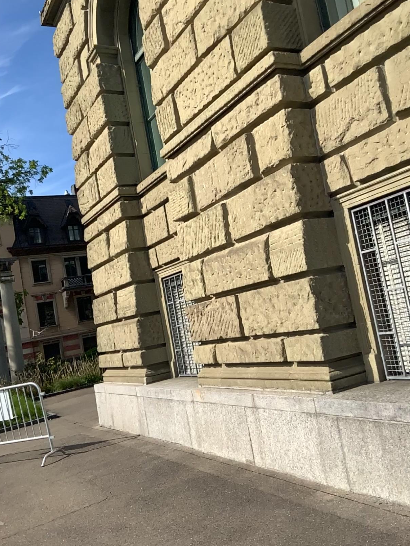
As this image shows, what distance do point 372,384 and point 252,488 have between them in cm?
134

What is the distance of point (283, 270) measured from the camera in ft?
15.9

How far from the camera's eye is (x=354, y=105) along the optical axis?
445 centimetres

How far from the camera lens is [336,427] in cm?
432

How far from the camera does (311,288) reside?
473 centimetres

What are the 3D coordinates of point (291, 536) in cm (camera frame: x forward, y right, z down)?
(364, 58, 177)

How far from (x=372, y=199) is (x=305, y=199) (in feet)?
1.93

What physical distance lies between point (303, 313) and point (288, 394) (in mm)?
766

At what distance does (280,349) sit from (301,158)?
5.69 feet

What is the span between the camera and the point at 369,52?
4241 millimetres

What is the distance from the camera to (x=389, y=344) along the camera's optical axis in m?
4.69

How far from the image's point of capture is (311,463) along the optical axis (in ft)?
14.8

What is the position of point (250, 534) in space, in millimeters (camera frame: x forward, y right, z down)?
(3789, 317, 1823)

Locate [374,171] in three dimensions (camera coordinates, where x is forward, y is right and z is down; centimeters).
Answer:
(436, 138, -82)

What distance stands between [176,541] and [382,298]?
102 inches

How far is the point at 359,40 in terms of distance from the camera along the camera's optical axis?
434cm

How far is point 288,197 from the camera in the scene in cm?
489
